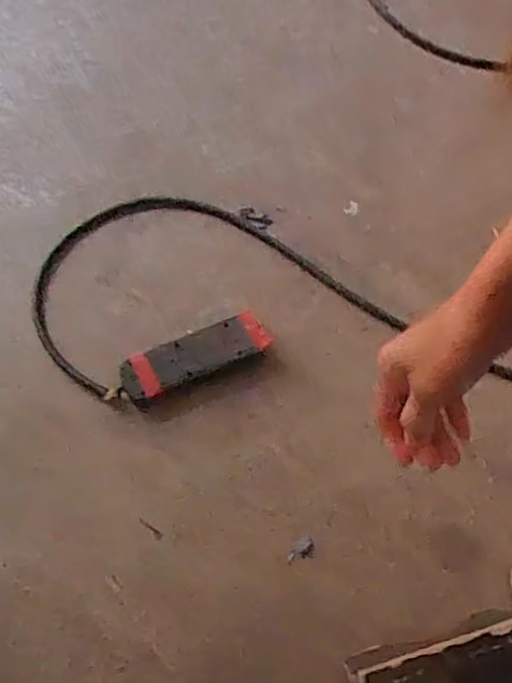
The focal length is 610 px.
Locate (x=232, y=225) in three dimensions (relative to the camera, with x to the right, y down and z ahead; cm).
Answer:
(-3.1, -15.3, 83.4)

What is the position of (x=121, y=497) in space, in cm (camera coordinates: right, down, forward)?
(-15.2, 17.5, 67.5)

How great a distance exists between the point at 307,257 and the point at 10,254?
0.383 m

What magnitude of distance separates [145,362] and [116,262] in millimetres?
159

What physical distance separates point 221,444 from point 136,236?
299 millimetres

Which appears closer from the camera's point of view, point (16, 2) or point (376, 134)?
point (376, 134)

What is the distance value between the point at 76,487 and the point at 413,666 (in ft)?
1.330

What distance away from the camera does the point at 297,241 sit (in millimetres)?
836

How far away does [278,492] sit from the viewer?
704 millimetres

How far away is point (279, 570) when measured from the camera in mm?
664

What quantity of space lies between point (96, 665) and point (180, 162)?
619 mm

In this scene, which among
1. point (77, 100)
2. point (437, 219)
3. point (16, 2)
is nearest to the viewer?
point (437, 219)

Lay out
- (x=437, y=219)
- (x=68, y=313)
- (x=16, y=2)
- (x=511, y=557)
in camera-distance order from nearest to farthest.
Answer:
(x=511, y=557)
(x=68, y=313)
(x=437, y=219)
(x=16, y=2)

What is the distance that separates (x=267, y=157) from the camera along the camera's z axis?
2.839ft

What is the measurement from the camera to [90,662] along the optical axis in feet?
1.985

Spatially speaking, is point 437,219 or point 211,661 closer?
point 211,661

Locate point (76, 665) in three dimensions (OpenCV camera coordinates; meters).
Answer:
(-0.185, 0.333, 0.603)

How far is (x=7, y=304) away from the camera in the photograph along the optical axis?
764mm

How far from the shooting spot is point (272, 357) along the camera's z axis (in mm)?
740

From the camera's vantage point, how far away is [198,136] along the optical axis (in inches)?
33.42

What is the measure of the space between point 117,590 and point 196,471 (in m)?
0.155

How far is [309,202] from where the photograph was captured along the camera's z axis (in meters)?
0.859
